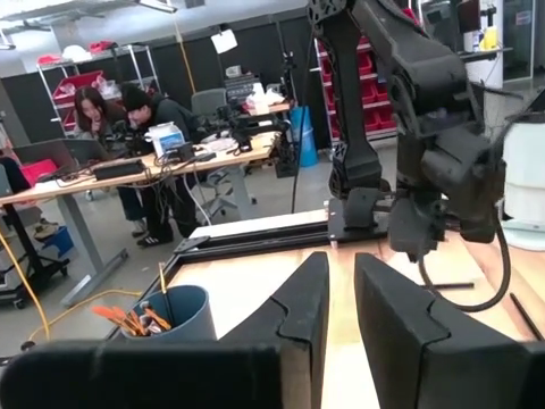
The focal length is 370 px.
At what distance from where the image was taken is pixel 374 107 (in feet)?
12.247

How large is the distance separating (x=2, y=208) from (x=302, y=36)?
3.000 meters

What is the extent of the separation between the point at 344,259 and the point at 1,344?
8.012ft

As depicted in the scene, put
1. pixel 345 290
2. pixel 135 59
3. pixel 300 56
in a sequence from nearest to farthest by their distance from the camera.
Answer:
pixel 345 290 → pixel 300 56 → pixel 135 59

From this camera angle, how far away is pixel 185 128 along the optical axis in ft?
8.072

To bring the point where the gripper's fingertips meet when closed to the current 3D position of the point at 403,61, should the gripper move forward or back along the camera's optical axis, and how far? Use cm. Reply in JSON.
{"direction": "forward", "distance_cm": 25.6}

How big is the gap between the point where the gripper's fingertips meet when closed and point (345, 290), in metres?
0.459

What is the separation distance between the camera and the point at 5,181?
2261 mm

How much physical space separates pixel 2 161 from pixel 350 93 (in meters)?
2.367

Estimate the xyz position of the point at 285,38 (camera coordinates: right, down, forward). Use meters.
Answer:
(0.144, -1.729, 3.829)

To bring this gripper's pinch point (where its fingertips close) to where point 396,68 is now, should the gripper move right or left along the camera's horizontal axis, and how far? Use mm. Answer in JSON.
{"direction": "right", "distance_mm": 109}

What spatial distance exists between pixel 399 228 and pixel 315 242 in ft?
0.965

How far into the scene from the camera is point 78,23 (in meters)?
4.747

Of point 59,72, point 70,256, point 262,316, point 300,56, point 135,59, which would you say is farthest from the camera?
point 59,72

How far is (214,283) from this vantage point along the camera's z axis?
0.654 meters

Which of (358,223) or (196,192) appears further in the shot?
(196,192)

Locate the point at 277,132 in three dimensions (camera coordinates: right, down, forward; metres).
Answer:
(0.035, -0.415, 2.132)

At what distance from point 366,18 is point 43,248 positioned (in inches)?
123.15

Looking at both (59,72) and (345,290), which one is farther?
(59,72)

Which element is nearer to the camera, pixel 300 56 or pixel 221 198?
pixel 221 198

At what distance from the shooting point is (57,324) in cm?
231.8

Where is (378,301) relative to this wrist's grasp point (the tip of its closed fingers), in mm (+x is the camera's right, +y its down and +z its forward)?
(2, 1, -32)

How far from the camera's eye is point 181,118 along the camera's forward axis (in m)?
2.513

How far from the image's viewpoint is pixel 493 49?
3193 millimetres

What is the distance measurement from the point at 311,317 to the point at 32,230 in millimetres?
3387

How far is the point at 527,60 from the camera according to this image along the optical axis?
4.589 meters

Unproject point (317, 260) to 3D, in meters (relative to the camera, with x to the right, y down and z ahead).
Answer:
(0.012, 0.015, 0.097)
